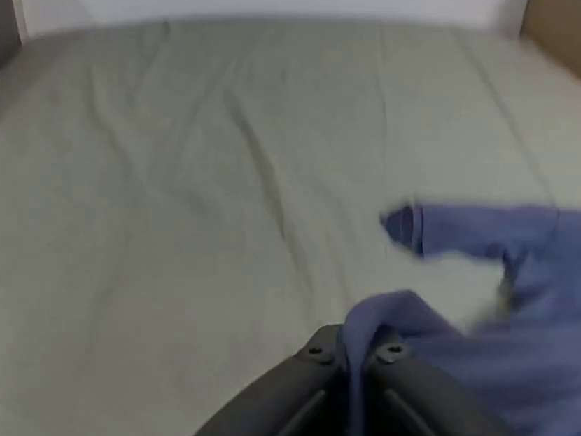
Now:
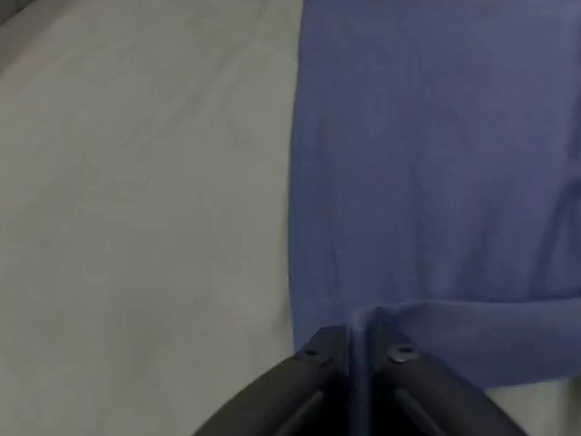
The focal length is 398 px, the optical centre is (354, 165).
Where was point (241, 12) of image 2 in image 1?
[104, 226]
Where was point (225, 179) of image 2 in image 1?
out of view
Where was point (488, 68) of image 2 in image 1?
hidden
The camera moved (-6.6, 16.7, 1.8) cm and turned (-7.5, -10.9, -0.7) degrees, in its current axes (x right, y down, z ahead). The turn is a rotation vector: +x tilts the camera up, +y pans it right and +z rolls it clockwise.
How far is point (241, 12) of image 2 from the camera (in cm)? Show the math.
In image 1: (104, 226)
Lens distortion: too large to triangulate
Depth ≈ 38.3 cm
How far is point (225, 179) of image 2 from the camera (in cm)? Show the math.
In image 1: out of view, so can't triangulate
Depth ≈ 21.6 cm
